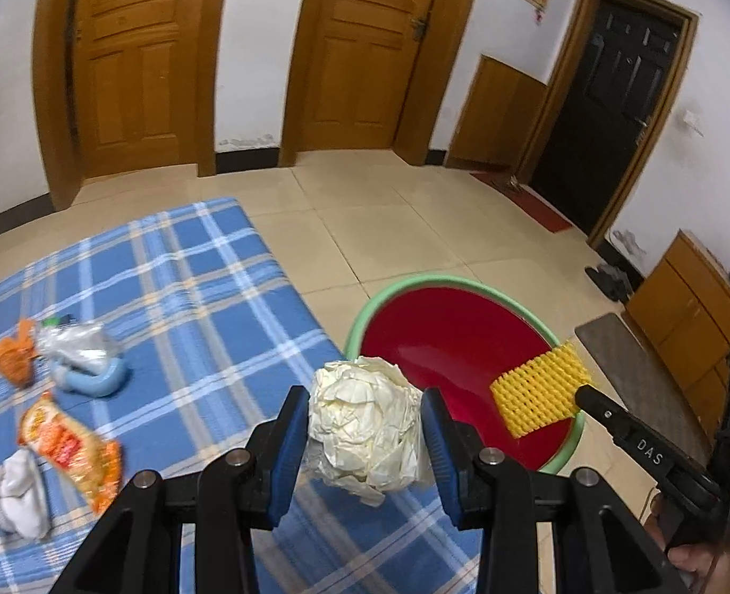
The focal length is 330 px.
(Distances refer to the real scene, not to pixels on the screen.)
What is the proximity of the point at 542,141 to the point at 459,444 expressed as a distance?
2806 mm

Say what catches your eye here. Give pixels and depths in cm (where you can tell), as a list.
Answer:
- orange wad [16,353]
- orange snack packet [67,443]
- white crumpled tissue [16,492]
- crumpled cream paper ball [365,433]: 10.2 cm
- blue plaid table [197,320]: 23.6 cm
- blue ring [101,382]

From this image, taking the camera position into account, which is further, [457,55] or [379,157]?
[379,157]

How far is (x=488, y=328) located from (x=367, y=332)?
17.3 cm

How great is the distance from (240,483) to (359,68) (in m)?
2.129

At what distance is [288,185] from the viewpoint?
5.087 feet

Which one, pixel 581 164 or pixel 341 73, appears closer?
pixel 341 73

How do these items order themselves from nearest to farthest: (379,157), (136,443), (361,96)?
(136,443) → (361,96) → (379,157)

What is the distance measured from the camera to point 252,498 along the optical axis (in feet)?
0.208

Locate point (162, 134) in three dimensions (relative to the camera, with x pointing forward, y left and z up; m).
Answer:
(1.413, 1.134, 0.924)

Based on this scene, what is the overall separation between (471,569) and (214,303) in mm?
273

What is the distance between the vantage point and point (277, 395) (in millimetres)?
207

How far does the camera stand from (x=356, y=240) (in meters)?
1.319

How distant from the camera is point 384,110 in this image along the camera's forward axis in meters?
1.946

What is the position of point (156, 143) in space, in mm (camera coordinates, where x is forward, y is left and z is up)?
(1419, 1171, 879)

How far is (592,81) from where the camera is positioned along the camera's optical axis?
5.263 feet

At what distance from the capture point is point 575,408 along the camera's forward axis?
0.205 meters

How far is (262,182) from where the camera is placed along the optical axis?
60.25 inches
